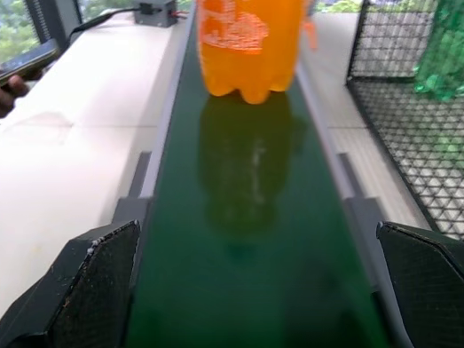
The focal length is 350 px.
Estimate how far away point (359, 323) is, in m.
0.11
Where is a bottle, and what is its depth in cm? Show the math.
Pixel: (250, 43)
Opposite edges: (198, 47), (297, 47)
Span in pixels = 297 − 198 = 99 px
True span ≈ 5.9 cm
Depth = focal length × true span / span in pixels = 350 × 5.9 / 99 = 20.9 cm
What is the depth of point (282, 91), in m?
0.23
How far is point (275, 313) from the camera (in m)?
0.11
